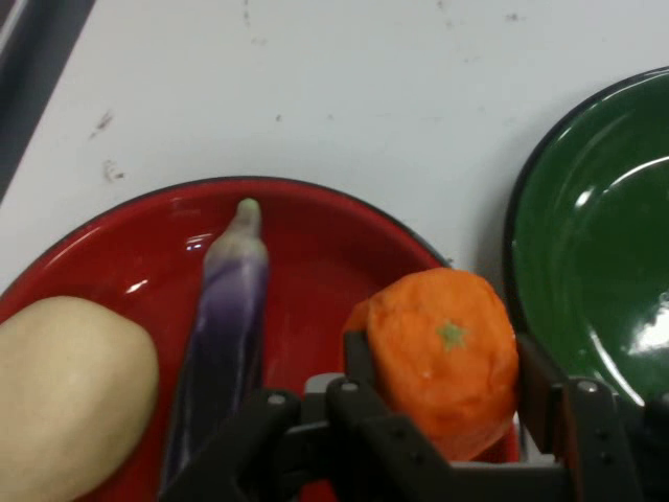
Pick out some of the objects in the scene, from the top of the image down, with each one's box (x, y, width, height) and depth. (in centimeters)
green plate: [505, 68, 164, 336]; 29.8 cm
red plate: [0, 178, 444, 323]; 31.0 cm
purple eggplant: [161, 199, 108, 291]; 26.3 cm
beige potato: [0, 297, 159, 205]; 24.0 cm

